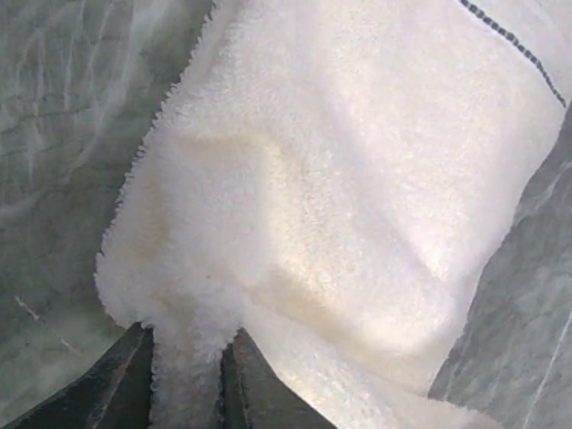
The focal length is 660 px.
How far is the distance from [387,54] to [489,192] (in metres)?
0.067

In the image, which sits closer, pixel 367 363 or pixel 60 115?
pixel 60 115

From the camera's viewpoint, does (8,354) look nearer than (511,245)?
Yes

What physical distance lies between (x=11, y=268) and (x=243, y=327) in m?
0.060

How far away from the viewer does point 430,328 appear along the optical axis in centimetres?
21.6

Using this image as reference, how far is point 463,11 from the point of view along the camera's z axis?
0.685 feet

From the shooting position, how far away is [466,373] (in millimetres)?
286

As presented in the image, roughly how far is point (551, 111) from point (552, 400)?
16.5cm

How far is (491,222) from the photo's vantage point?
0.235 metres

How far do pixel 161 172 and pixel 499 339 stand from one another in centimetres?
19.7

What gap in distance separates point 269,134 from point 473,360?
0.552 ft

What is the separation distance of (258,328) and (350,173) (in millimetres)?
55

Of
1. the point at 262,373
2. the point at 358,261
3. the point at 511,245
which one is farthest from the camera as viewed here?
the point at 511,245

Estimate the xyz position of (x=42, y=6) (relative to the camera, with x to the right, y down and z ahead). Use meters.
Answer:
(-0.055, -0.047, 0.147)

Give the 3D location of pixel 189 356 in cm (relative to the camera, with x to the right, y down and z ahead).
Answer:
(-2.1, 3.0, 13.8)

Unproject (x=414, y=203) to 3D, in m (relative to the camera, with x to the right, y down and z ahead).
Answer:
(0.039, -0.003, 0.209)

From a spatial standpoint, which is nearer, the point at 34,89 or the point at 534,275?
the point at 34,89

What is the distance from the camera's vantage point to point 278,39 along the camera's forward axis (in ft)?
0.542

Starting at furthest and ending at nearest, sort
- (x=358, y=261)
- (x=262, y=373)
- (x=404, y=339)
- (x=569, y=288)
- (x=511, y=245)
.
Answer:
(x=569, y=288), (x=511, y=245), (x=404, y=339), (x=358, y=261), (x=262, y=373)

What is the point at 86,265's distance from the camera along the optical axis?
166 millimetres

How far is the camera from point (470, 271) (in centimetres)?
23.3

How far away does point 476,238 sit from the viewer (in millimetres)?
230

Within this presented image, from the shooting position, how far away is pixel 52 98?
152 millimetres
